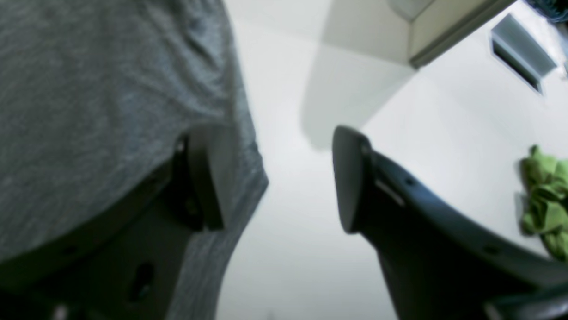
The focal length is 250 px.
Let me know whether the crumpled green cloth is farther from the camera than 8 in.
Answer: yes
